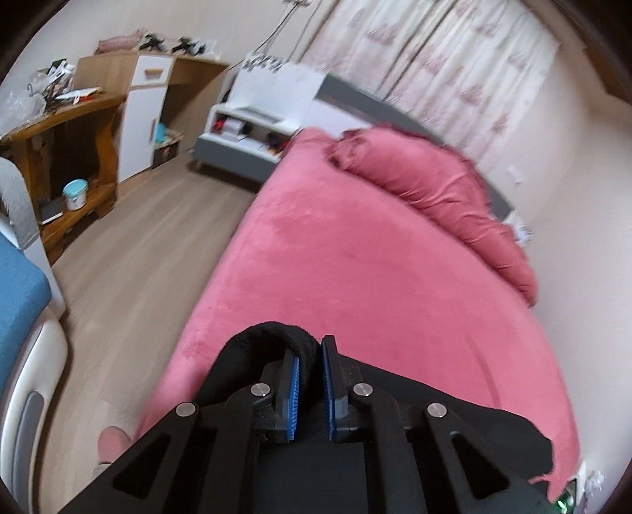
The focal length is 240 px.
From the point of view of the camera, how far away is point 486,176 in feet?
4.713

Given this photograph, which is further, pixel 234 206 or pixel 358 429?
pixel 234 206

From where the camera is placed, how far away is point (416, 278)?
48.9 centimetres

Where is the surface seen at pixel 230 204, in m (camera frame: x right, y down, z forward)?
(-0.429, -0.368, 1.195)

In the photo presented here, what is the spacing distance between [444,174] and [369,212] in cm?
57.4

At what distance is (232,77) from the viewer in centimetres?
118.3

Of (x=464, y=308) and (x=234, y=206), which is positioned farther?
(x=234, y=206)

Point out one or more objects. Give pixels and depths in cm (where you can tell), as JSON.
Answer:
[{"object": "bed", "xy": [434, 189], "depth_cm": 87.7}, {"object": "black pants", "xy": [273, 336], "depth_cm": 11.4}, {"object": "white cabinet", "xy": [145, 118], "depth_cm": 74.6}, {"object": "blue chair", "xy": [19, 300]}, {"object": "wooden desk", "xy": [66, 157]}]

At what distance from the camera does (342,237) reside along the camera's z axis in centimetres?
47.3

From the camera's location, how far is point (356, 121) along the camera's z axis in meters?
1.294

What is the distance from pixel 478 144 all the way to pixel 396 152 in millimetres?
1118

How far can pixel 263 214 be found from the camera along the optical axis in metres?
0.435

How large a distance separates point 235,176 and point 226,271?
134.8 cm

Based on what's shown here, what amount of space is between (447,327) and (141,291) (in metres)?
0.860

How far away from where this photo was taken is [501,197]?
1496 millimetres

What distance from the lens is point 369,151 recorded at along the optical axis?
815 mm

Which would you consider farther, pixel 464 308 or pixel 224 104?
pixel 224 104

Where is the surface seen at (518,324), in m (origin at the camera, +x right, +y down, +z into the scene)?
(0.809, 0.192, 0.684)
